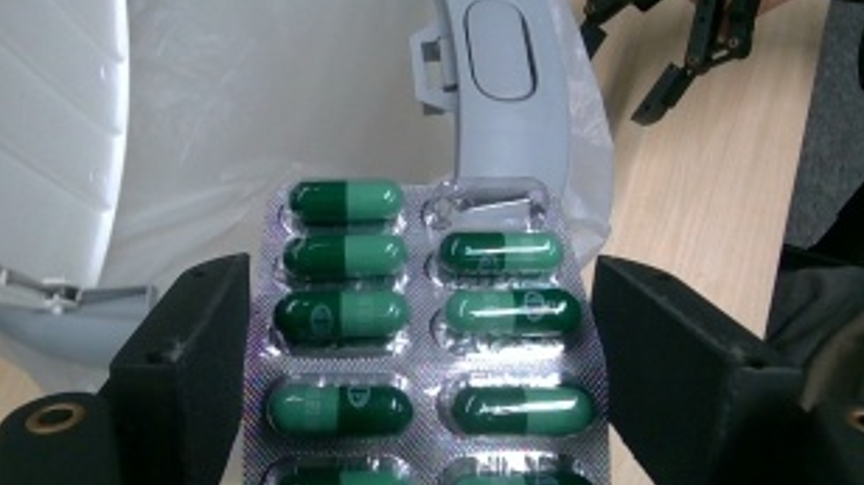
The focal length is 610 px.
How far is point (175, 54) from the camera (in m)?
0.272
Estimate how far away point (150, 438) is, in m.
0.068
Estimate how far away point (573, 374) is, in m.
0.086
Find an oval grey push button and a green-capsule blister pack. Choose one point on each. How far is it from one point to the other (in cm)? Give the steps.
Oval grey push button: pixel (497, 35), depth ≈ 20.1 cm
Green-capsule blister pack: pixel (427, 477), depth ≈ 8.0 cm
Gap in the image plane ≈ 10.9 cm
Depth gap = 20.1 - 8.0 = 12.1 cm
Total distance = √(gap in the image plane² + depth gap²) = √(10.9² + 12.1²) = 16.3 cm
